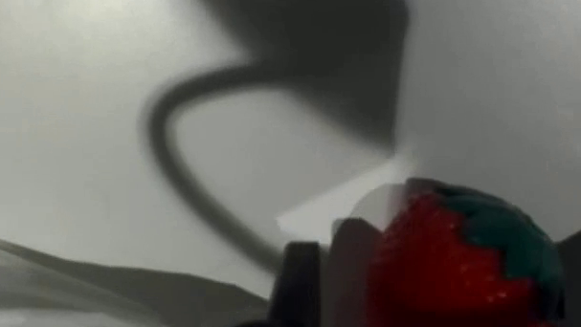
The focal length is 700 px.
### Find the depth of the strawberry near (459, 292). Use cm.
The strawberry near (459, 292) sits about 14.5 centimetres away.

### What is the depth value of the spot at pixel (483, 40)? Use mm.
The camera is 169 millimetres from the spot at pixel (483, 40).

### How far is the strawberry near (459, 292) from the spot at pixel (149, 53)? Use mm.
94 millimetres

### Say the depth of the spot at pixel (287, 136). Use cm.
Close to 17.9 centimetres.

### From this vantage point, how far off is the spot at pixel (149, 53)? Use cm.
17.7 centimetres, roughly.

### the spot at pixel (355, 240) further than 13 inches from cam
no

